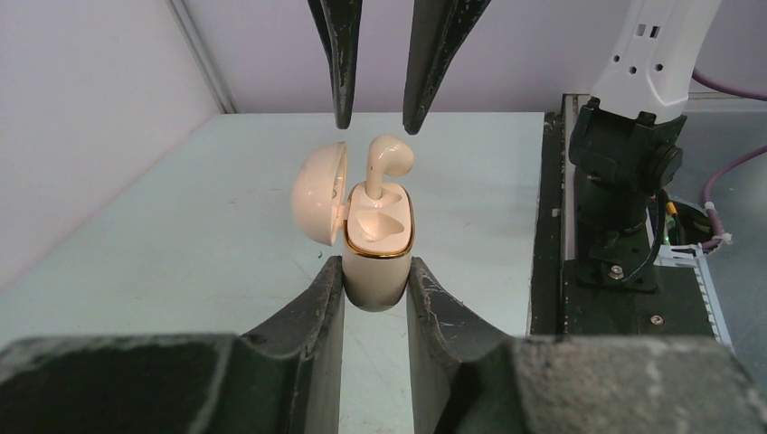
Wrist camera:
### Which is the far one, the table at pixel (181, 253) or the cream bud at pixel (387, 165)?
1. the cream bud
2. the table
2.

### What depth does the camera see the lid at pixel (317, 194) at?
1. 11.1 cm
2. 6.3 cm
1.

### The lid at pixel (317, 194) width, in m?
0.016 m

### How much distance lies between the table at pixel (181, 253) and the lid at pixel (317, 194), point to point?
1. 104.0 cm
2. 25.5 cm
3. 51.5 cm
3.

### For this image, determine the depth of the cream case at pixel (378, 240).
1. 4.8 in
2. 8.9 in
1.

